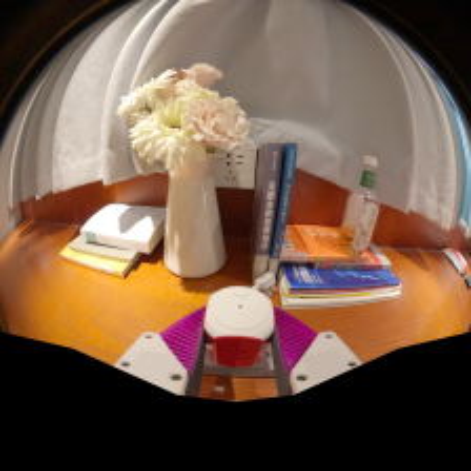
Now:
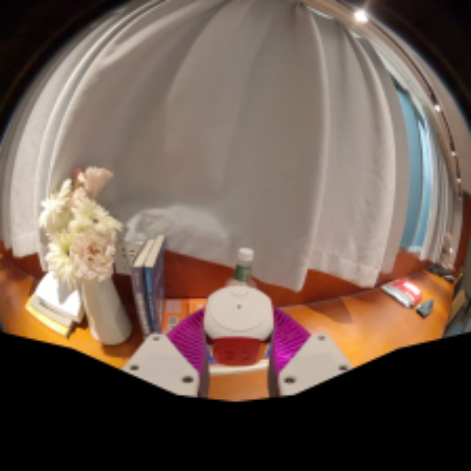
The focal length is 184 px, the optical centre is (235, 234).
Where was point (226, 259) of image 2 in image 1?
[338, 178]
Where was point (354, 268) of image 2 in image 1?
[436, 208]
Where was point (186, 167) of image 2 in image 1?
[293, 85]
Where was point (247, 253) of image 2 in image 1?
[371, 159]
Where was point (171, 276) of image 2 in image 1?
hidden
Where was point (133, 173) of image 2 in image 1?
[236, 86]
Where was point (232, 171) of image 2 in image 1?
[336, 96]
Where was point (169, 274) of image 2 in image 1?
hidden
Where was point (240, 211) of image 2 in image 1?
[349, 131]
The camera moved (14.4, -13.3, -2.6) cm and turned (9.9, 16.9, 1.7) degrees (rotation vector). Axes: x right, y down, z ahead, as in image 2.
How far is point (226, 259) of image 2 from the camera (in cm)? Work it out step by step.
In image 1: (338, 178)
Lens distortion: too large to triangulate
Depth ≈ 47.0 cm
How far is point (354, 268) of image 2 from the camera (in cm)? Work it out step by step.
In image 1: (436, 208)
Lens distortion: too large to triangulate
Depth ≈ 45.2 cm
